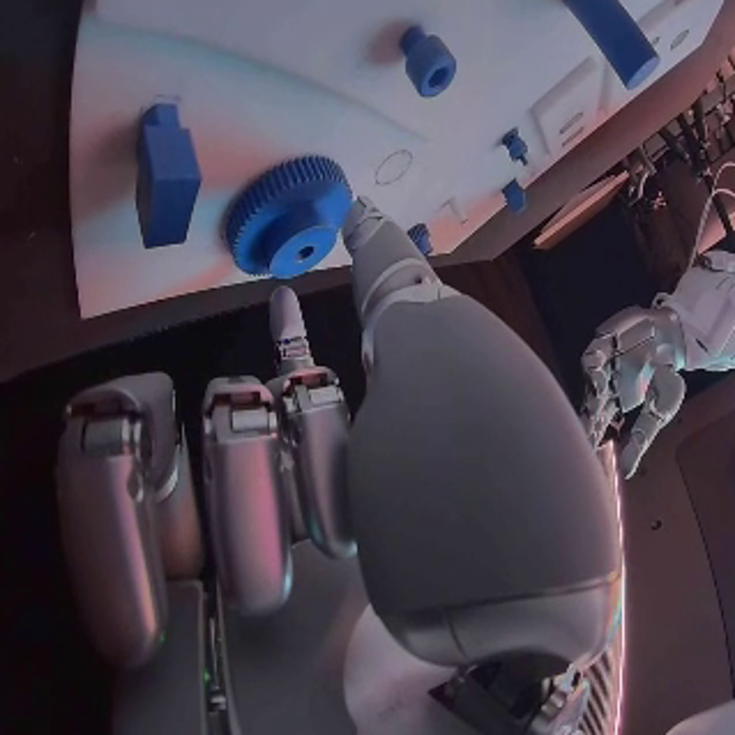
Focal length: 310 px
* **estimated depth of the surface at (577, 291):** 83.3 inches
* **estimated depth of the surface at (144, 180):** 2.5 inches
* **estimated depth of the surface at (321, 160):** 4.6 inches
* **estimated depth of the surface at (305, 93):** 3.4 inches
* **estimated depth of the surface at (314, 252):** 5.6 inches
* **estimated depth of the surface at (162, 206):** 2.5 inches
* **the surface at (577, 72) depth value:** 5.3 inches
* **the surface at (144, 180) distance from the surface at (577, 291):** 106.9 inches
